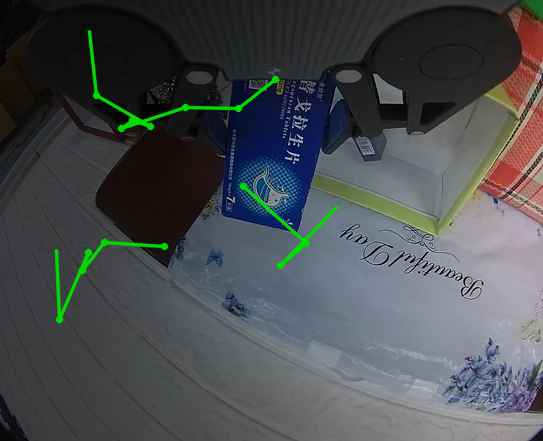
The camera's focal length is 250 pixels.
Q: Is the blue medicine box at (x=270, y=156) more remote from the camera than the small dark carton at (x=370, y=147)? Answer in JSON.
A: {"answer": false}
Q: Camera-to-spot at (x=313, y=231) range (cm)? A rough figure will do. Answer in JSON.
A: {"answer_cm": 25}
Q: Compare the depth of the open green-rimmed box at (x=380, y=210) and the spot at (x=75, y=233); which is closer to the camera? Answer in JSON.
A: {"answer": "open green-rimmed box at (x=380, y=210)"}
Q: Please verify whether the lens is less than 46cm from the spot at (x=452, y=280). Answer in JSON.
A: {"answer": true}
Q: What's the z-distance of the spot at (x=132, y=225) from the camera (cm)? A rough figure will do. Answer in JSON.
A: {"answer_cm": 29}
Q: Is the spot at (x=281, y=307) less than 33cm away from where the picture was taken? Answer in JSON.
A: {"answer": true}
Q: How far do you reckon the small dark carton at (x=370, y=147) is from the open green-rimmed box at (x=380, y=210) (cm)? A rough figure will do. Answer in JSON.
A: {"answer_cm": 7}
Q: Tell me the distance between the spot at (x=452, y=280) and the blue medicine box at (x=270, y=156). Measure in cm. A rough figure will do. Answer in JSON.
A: {"answer_cm": 22}
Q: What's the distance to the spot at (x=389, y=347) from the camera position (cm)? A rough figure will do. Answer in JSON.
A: {"answer_cm": 18}
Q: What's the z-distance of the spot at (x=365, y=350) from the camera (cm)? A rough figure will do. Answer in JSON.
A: {"answer_cm": 19}
